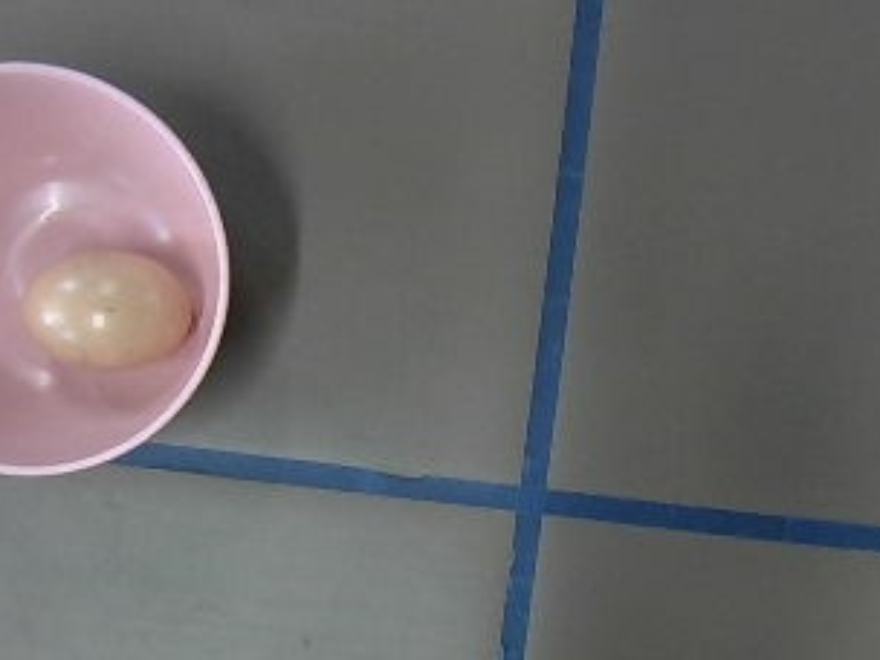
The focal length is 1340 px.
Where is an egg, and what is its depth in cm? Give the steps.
Position in the image: (108, 308)
Edge pixels: (24, 308), (192, 308)
Size in the image = 192 - 24 = 168 px
Actual size ~ 5.8 cm
Distance from the camera = focal length * actual size / size in the image = 1340 * 5.8 / 168 = 46.3 cm
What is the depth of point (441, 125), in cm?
49.4
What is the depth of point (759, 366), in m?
0.50
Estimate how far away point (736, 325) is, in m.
0.50
